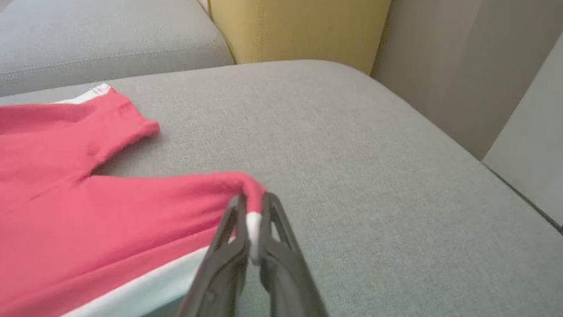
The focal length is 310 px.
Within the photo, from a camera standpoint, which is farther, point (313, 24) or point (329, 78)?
point (313, 24)

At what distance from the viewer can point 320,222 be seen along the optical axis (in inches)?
9.77

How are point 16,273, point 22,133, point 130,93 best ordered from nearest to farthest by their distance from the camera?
point 16,273 < point 22,133 < point 130,93

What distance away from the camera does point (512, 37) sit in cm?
60.0

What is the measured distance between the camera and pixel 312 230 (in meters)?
0.241

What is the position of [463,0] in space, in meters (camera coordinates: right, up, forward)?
(0.301, 0.263, 0.548)

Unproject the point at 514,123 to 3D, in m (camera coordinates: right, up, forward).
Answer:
(0.533, 0.079, 0.750)

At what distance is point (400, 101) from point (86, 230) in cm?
40.4

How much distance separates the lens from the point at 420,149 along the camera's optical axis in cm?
34.1

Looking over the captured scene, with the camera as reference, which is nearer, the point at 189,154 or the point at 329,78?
the point at 189,154

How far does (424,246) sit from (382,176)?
3.03 inches

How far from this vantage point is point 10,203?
0.210 meters

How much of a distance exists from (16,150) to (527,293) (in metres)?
0.429

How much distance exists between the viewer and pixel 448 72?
60.5 cm

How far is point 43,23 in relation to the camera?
62.3 centimetres

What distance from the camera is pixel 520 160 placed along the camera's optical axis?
75.0 centimetres

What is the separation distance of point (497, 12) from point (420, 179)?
1.396 ft

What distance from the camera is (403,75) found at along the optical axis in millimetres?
698

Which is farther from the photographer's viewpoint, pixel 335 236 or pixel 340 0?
pixel 340 0

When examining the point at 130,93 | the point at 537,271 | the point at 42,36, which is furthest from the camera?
the point at 42,36

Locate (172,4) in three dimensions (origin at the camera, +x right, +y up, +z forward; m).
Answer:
(-0.285, 0.405, 0.800)

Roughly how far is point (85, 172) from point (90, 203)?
41 millimetres

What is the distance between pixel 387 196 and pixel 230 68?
0.311m
